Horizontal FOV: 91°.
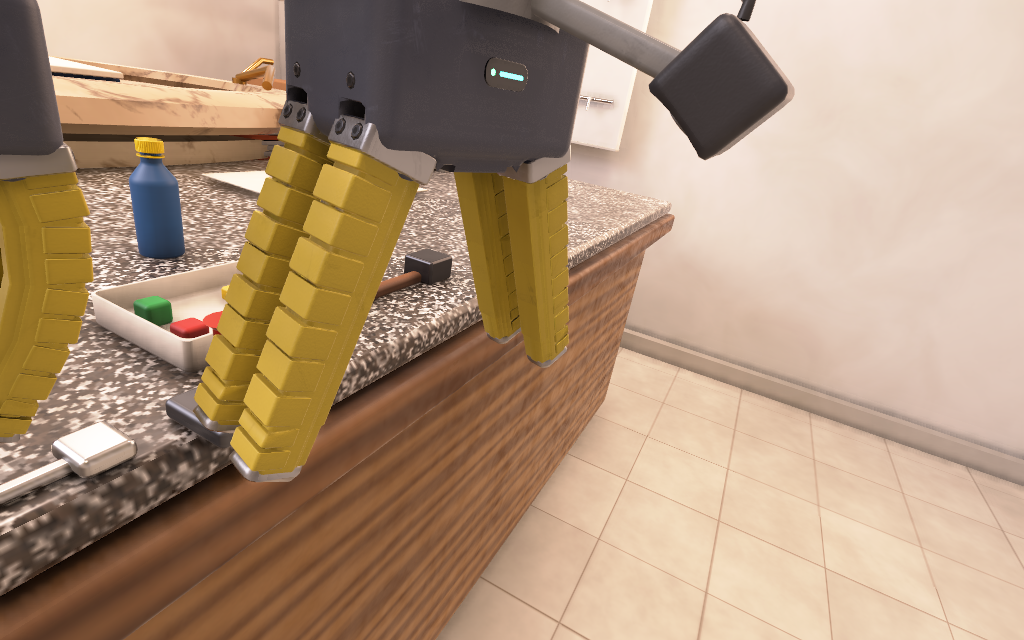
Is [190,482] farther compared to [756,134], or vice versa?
[756,134]

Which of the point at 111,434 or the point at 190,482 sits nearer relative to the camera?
the point at 111,434

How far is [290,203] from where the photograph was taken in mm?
156

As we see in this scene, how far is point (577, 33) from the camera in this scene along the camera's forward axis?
13.7 cm

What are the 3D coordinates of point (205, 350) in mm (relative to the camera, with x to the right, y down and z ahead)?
(-240, 24, 396)

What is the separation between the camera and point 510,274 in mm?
252

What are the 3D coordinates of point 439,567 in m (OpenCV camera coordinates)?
(-0.133, 0.453, 0.925)

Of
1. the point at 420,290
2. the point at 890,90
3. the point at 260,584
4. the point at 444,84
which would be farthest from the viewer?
the point at 890,90

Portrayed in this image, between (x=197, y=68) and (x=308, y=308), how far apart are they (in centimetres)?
347.6

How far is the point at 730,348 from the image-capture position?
8.162 feet

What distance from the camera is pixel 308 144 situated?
0.153m

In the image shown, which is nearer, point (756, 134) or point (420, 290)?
point (420, 290)

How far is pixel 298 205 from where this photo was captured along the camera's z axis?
0.158 metres

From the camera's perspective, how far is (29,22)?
0.152m

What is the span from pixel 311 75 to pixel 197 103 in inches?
43.31

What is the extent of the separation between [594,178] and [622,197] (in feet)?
3.149

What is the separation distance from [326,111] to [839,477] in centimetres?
226.8

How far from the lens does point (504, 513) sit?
1209mm

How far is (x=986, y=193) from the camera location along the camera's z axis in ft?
6.222

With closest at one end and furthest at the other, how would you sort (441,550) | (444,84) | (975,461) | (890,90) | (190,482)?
(444,84) → (190,482) → (441,550) → (890,90) → (975,461)

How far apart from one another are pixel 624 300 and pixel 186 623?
1492mm

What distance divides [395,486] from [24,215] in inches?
22.28

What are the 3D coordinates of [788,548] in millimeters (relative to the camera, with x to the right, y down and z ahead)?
(832, 688, 1520)
